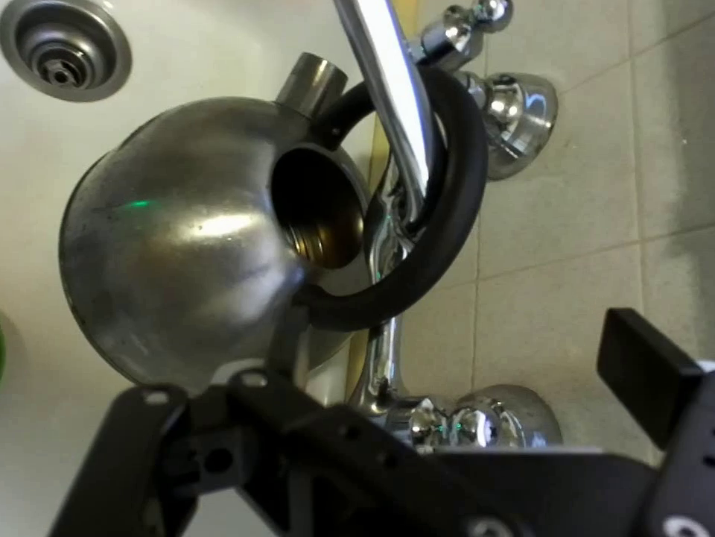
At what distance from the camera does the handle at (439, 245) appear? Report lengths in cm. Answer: 23.3cm.
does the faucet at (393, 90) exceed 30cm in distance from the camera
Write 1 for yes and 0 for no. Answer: 0
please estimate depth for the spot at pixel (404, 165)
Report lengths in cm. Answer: 24.3cm.
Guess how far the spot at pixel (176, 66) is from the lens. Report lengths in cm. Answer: 56.1cm.
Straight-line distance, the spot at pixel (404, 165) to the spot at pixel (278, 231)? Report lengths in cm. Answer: 8.0cm.
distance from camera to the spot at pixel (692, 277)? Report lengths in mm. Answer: 245mm.
